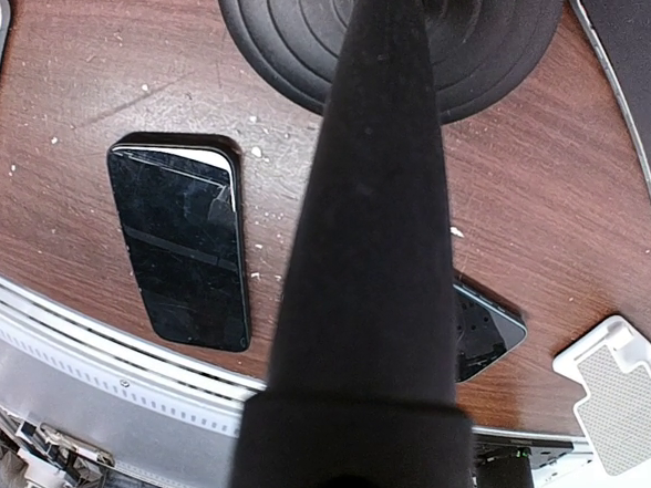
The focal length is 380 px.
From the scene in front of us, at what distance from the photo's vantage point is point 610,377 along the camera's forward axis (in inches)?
7.70

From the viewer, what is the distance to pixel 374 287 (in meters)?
0.036

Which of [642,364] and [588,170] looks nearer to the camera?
[588,170]

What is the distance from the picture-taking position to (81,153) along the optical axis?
171 mm

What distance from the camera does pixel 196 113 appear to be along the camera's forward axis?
15.5 cm

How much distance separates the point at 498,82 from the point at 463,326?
0.485 ft

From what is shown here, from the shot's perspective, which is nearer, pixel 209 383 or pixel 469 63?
pixel 469 63

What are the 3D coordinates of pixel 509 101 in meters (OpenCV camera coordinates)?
(0.077, -0.060, 0.137)

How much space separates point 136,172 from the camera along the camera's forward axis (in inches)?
6.63

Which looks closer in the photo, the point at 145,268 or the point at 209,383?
the point at 145,268

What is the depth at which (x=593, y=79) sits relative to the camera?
0.124 metres

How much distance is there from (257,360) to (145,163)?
0.537 feet

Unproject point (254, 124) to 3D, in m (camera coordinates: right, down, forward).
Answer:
(-0.031, -0.052, 0.157)

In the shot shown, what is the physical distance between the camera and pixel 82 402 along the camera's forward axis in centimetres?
37.3

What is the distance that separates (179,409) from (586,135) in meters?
0.393

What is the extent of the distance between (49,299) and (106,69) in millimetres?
215

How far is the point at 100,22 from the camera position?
0.422 ft
